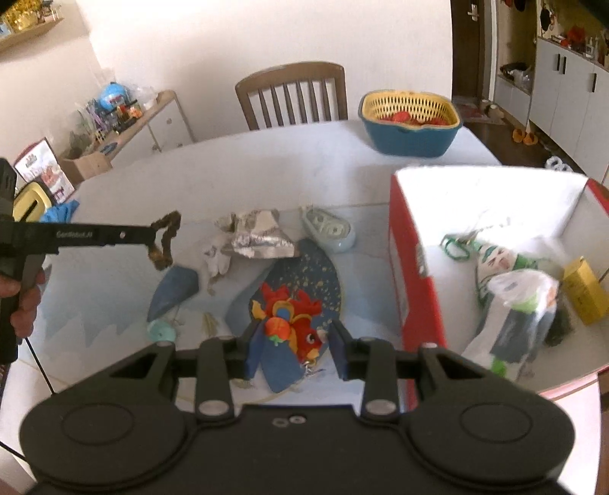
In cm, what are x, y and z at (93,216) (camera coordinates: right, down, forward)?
(-49.7, -10.8, 55.0)

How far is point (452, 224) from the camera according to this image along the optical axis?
0.29 meters

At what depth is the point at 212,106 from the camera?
1164 mm

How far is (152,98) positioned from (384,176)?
1.18m

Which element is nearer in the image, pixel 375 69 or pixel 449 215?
pixel 449 215

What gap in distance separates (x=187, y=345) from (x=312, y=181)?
30.5 cm

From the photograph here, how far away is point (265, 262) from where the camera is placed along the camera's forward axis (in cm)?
35.2

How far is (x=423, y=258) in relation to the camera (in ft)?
0.62

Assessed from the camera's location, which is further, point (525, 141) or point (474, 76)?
point (474, 76)

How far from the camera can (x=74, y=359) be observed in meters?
0.30

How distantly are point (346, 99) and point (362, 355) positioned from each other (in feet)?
3.91

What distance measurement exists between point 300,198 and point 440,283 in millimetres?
235

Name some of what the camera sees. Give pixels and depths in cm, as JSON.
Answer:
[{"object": "red rooster plush", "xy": [295, 322], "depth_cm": 14.5}]

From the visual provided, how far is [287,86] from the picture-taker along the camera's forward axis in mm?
1045

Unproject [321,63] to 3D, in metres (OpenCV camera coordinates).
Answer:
(0.090, -0.788, 0.930)

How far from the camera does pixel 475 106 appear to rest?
2.14 metres

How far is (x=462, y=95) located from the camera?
2248 mm

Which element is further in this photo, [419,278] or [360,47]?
[360,47]
